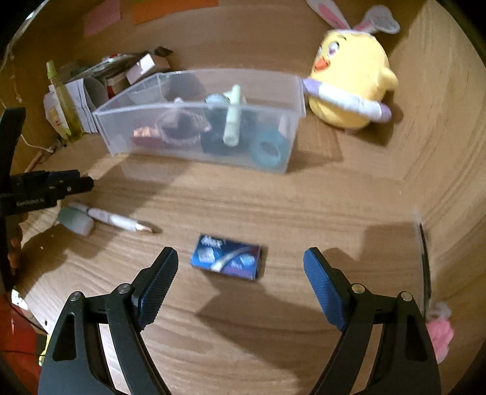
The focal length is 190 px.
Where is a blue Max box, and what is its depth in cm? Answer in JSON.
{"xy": [227, 257], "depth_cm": 13.2}
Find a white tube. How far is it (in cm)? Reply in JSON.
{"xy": [233, 117], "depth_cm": 15.3}
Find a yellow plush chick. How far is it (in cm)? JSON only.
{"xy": [351, 62], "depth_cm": 16.4}
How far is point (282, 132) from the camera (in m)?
0.15
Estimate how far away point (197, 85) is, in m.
0.28
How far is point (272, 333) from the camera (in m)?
0.10
